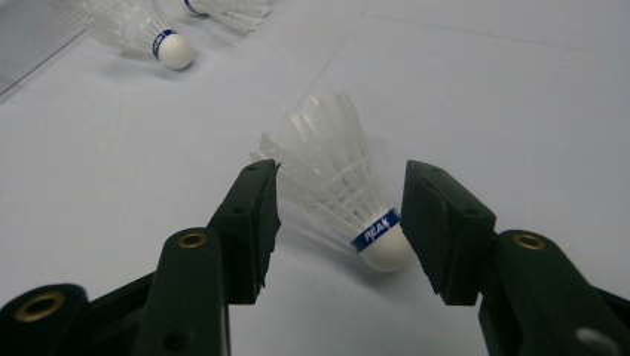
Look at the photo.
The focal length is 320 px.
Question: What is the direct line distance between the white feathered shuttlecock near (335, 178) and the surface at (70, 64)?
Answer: 28.4 cm.

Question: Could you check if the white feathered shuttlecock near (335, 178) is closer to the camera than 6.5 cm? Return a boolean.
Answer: False

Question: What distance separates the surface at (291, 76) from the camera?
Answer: 23.4 cm.

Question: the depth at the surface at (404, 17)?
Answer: 25.3 cm.

